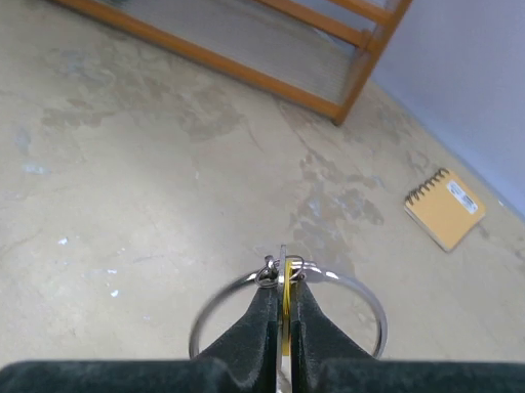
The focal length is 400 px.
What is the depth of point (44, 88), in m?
0.443
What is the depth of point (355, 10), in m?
0.402
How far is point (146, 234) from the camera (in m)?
0.404
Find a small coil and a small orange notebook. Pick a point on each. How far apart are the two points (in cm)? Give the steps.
Small coil: pixel (414, 194), depth ~ 51.6 cm
Small orange notebook: pixel (443, 205), depth ~ 52.0 cm
Offset across the image ~ 4.1 cm
Depth offset = 52.0 - 51.6 = 0.4 cm
Straight-line distance = sqrt(offset across the image**2 + depth offset**2) = sqrt(4.1**2 + 0.4**2) = 4.1 cm
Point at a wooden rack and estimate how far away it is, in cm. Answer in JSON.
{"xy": [258, 38], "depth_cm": 57.5}
